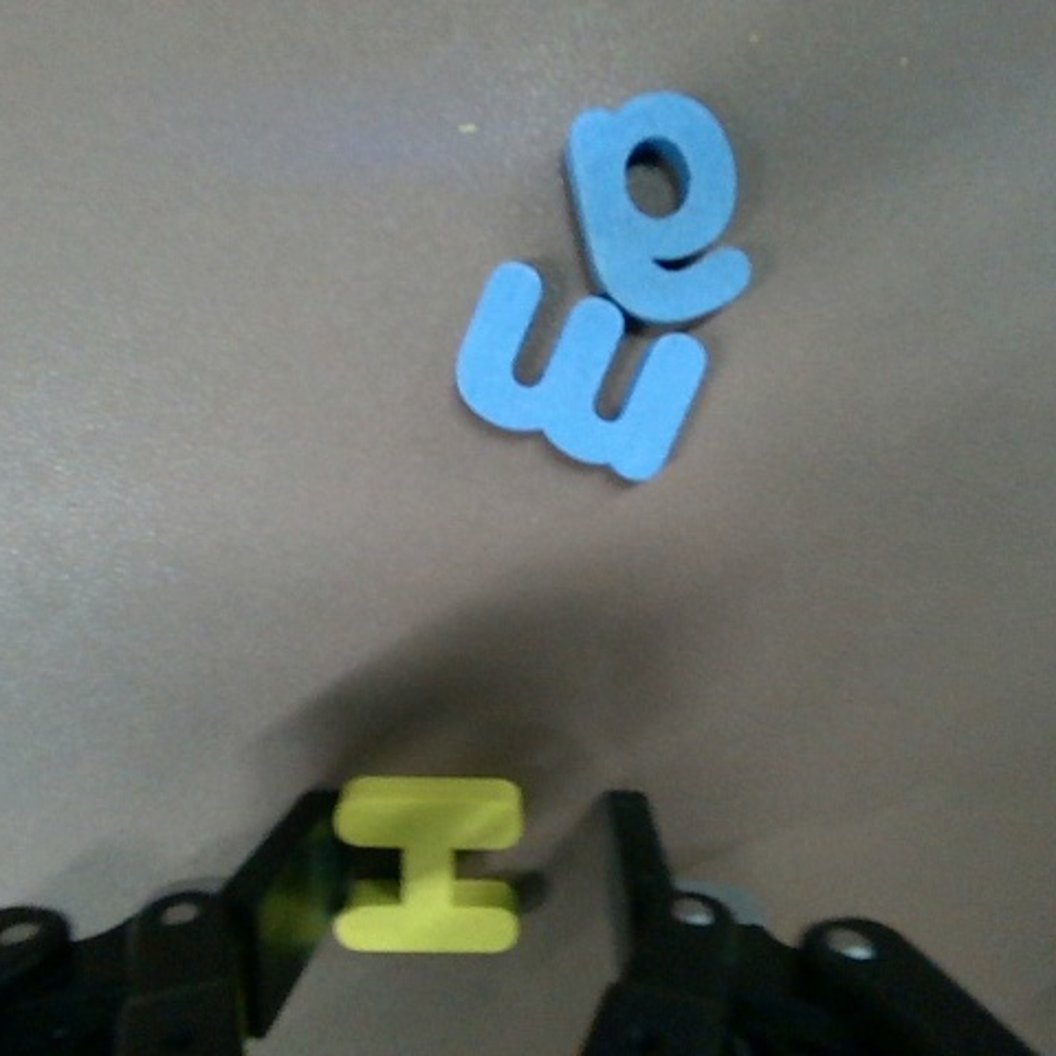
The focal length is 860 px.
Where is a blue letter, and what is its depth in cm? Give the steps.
Location: (647, 265)
Endpoints: (636, 97), (684, 320)
Size in pixels = sqrt((684 - 636)**2 + (320 - 97)**2) = 228 px
Actual size ~ 3.3 cm
Distance = focal length * actual size / size in pixels = 860 * 3.3 / 228 = 12.4 cm
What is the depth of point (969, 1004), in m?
0.096
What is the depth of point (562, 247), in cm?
13.4
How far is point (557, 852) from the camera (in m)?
0.154
